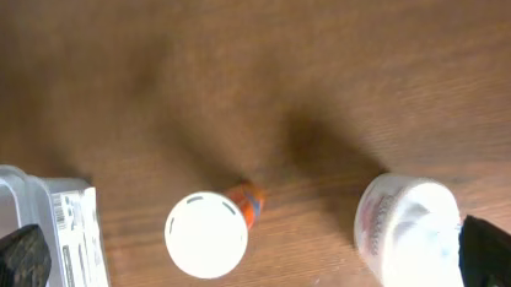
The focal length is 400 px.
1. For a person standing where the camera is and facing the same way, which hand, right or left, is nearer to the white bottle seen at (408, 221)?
right
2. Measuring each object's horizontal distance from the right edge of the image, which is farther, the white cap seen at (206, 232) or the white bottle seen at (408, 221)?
the white cap
